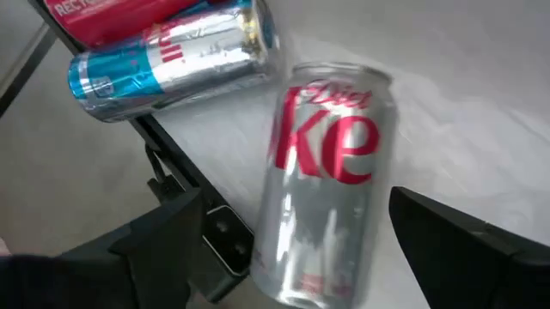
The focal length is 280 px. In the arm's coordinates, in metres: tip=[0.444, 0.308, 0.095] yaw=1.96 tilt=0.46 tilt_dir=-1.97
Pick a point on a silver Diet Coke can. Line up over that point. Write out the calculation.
Silver Diet Coke can: pixel (331, 179)
Spot straight below the gripper: (312, 191)
Offset right in the image ≈ 0.009 m
Offset up in the image ≈ 0.005 m
Image right, in the arm's axes = (cos(yaw), sin(yaw)) = (cos(1.96), sin(1.96)) = (-0.379, 0.925)
Image up, in the arm's axes = (-sin(yaw), cos(yaw)) = (-0.925, -0.379)
Move = offset right × image right + offset up × image up = 0.009 × (-0.379, 0.925) + 0.005 × (-0.925, -0.379) = (-0.008, 0.006) m
Target = tip + move = (0.444, 0.308) + (-0.008, 0.006) = (0.436, 0.314) m
Distance to move = √((-0.008)² + 0.006²) = 0.010 m
Lined up to begin with (within 0.02 m)? 0.010 < 0.02, so yes
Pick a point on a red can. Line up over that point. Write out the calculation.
Red can: pixel (120, 17)
Spot straight below the gripper: (312, 191)
Offset right in the image ≈ -0.123 m
Offset up in the image ≈ 0.100 m
Image right, in the arm's axes = (cos(yaw), sin(yaw)) = (cos(1.96), sin(1.96)) = (-0.379, 0.925)
Image up, in the arm's axes = (-sin(yaw), cos(yaw)) = (-0.925, -0.379)
Move = offset right × image right + offset up × image up = -0.123 × (-0.379, 0.925) + 0.100 × (-0.925, -0.379) = (-0.046, -0.152) m
Target = tip + move = (0.444, 0.308) + (-0.046, -0.152) = (0.398, 0.156) m
Distance to move = √((-0.046)² + (-0.152)²) = 0.159 m
Lined up to begin with (within 0.02 m)? 0.159 ≥ 0.02, so no
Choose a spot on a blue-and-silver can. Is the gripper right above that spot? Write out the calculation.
Blue-and-silver can: pixel (172, 56)
Spot straight below the gripper: (312, 191)
Offset right in the image ≈ -0.086 m
Offset up in the image ≈ 0.073 m
Image right, in the arm's axes = (cos(yaw), sin(yaw)) = (cos(1.96), sin(1.96)) = (-0.379, 0.925)
Image up, in the arm's axes = (-sin(yaw), cos(yaw)) = (-0.925, -0.379)
Move = offset right × image right + offset up × image up = -0.086 × (-0.379, 0.925) + 0.073 × (-0.925, -0.379) = (-0.035, -0.107) m
Target = tip + move = (0.444, 0.308) + (-0.035, -0.107) = (0.409, 0.201) m
Distance to move = √((-0.035)² + (-0.107)²) = 0.113 m
Lined up (within 0.02 m)? 0.113 ≥ 0.02, so no
